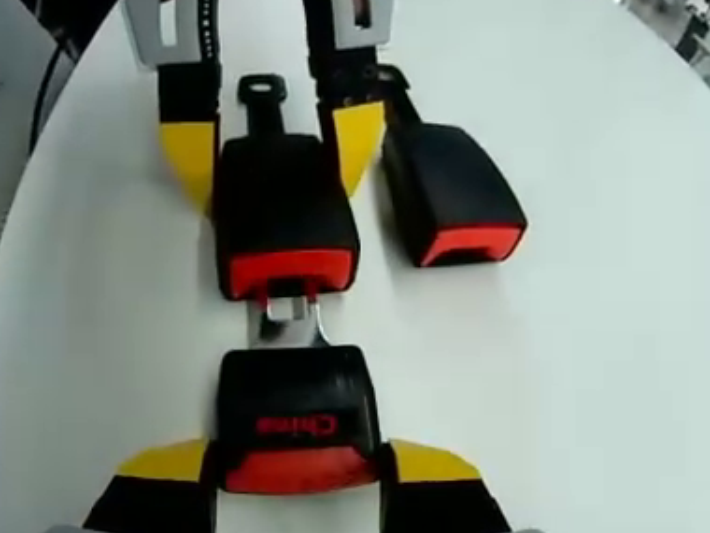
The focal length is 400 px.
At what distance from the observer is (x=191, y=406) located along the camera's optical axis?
133 millimetres

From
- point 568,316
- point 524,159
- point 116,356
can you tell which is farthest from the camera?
point 524,159

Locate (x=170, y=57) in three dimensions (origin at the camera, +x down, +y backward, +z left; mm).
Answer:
(-78, -120, 65)

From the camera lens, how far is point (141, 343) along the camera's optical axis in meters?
0.140

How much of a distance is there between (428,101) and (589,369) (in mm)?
193

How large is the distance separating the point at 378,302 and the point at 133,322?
0.341ft

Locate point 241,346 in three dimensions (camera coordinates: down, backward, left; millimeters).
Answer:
(32, -149, 43)

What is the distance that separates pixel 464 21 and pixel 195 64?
0.340m

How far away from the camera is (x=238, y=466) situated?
10.3cm

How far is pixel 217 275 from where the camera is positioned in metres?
0.150

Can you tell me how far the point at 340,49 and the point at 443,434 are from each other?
15.3 cm

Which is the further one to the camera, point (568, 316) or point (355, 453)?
point (568, 316)

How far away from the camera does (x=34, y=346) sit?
0.126 metres

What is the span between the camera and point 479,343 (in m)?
0.169

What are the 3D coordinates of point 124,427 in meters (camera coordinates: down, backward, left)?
(0.063, -0.122, 0.084)

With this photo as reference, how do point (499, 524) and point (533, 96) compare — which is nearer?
point (499, 524)

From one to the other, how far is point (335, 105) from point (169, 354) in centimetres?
11.9

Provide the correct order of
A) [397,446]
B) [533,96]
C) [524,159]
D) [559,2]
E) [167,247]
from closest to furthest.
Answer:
[397,446] < [167,247] < [524,159] < [533,96] < [559,2]

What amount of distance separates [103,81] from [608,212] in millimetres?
366

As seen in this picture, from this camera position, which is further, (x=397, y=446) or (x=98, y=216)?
(x=98, y=216)

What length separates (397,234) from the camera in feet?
0.620

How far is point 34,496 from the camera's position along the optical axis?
9.7 centimetres

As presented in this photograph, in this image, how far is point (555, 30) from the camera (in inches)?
16.26
